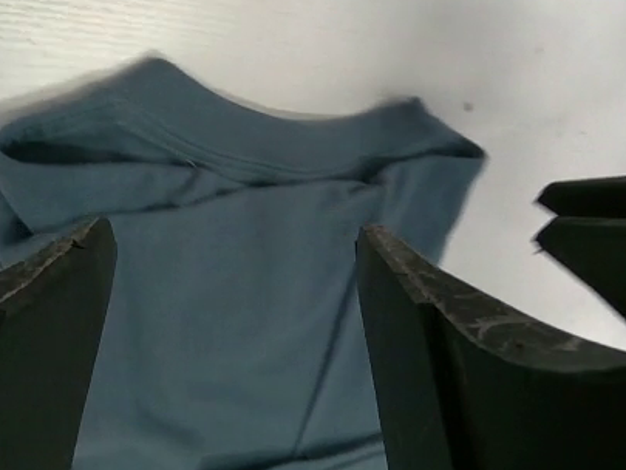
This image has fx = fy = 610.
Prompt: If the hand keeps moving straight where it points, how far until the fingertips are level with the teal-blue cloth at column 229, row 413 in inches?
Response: 0.6 inches.

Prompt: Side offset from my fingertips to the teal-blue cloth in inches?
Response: Left by 0.3 inches.

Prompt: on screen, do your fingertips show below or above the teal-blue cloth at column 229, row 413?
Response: Above.

